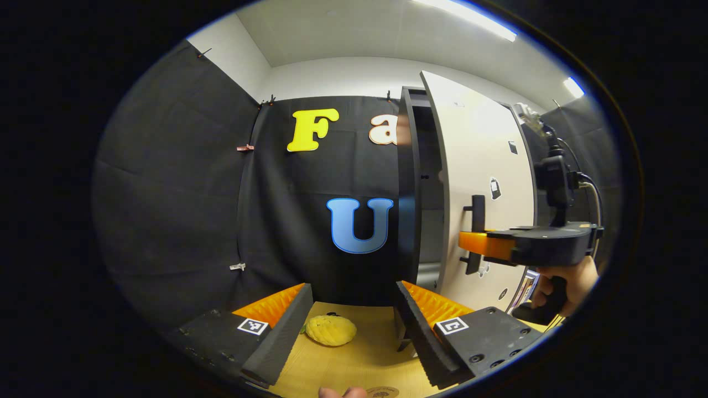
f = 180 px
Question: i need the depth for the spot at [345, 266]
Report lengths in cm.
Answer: Roughly 81.2 cm.

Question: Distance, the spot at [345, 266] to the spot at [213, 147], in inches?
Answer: Looks like 36.5 in.

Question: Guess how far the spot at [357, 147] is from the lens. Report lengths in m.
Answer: The camera is 0.889 m from the spot at [357, 147].

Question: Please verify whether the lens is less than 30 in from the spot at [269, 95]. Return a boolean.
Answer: false

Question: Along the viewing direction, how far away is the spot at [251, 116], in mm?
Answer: Around 871 mm.

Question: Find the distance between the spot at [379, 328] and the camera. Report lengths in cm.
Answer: It's roughly 56.8 cm from the lens.

